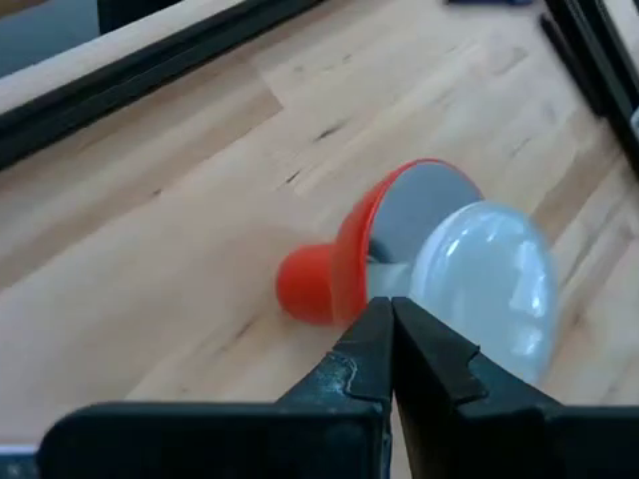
How long would a straight line from the spot at pixel (506, 409) to the spot at pixel (112, 366) be? (Unit: cm)
Answer:
26.2 cm
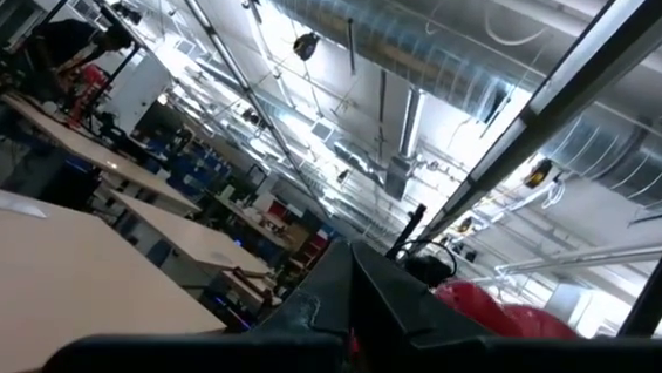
How long would a straight line from the spot at pixel (514, 291) to the spot at pixel (135, 70) be? (Unit: cm)
Answer:
588.0 cm
